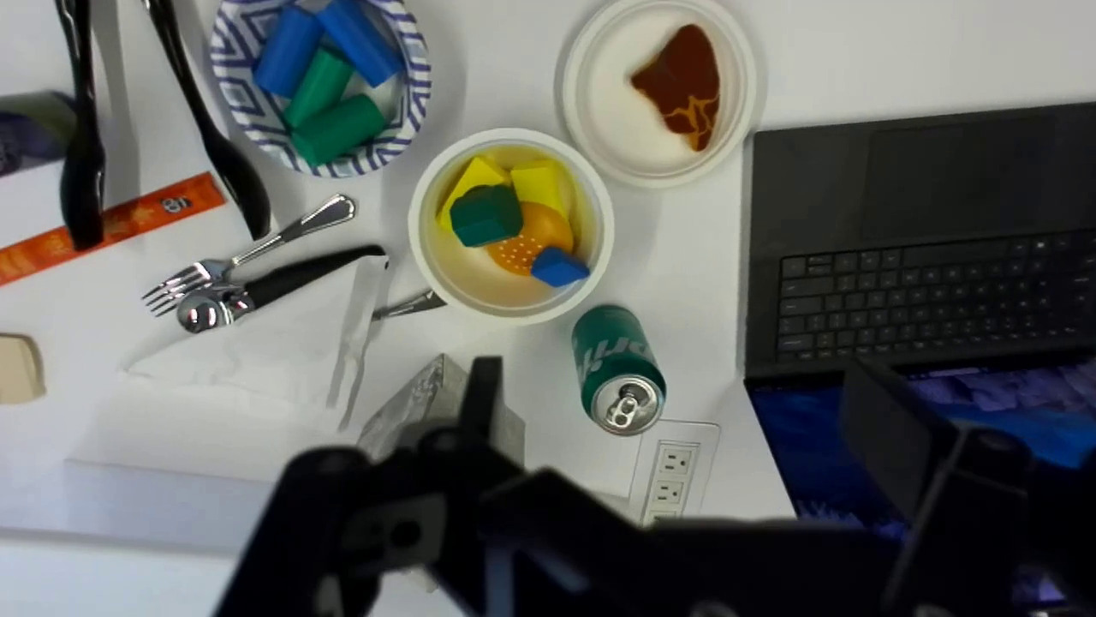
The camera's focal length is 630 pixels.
Does the green soda can measure less than 10 cm from side to side? Yes or no?
yes
Tell me the distance from the viewpoint to the green soda can. A rough figure will do.
about 51 cm
Straight-line distance, the white bowl at (426, 258) to the blue-patterned bowl at (416, 95)? A rough figure will do.
about 12 cm
